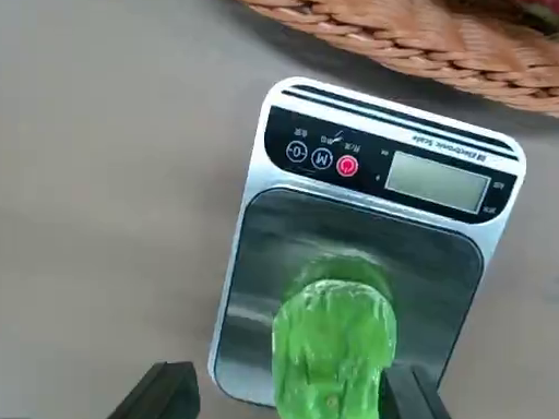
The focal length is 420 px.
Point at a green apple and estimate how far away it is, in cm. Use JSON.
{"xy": [333, 361], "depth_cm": 18.5}
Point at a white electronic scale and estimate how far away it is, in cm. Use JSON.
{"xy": [377, 208], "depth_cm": 23.9}
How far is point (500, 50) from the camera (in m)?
0.186
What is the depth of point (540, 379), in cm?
28.9
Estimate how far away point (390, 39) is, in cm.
17.8
